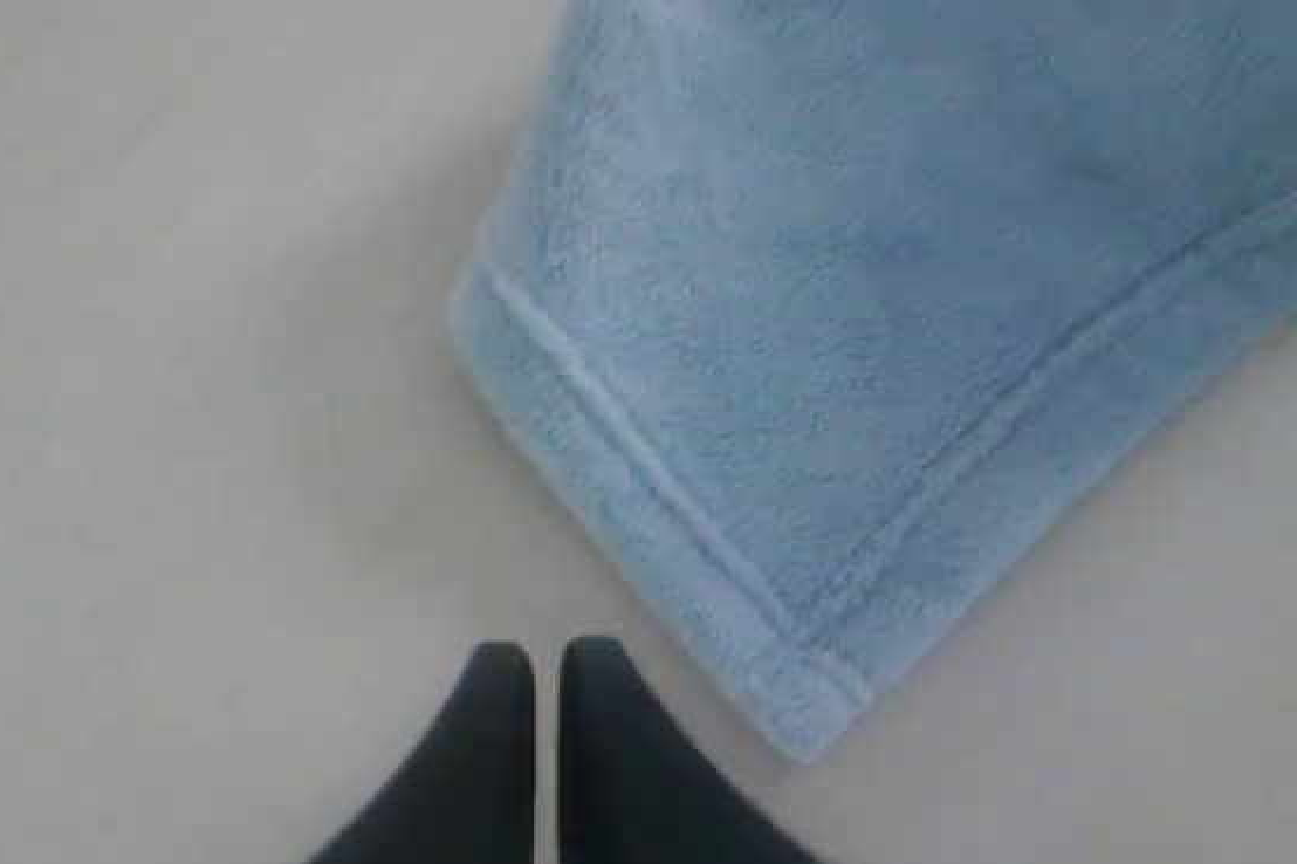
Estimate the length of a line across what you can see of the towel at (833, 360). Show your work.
Physical size ≈ 15.7 cm
Edges: (464, 360), (1232, 360)
Apparent size = 1232 − 464 = 768 px
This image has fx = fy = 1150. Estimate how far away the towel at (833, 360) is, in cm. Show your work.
Depth = focal length × physical size ÷ apparent size = 1150 × 15.7 ÷ 768 = 23.5 cm
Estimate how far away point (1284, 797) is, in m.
0.22
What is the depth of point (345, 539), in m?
0.24
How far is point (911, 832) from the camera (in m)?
0.22
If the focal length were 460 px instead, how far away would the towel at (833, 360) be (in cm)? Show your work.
Depth = focal length × physical size ÷ apparent size = 460 × 15.7 ÷ 768 = 9.4 cm
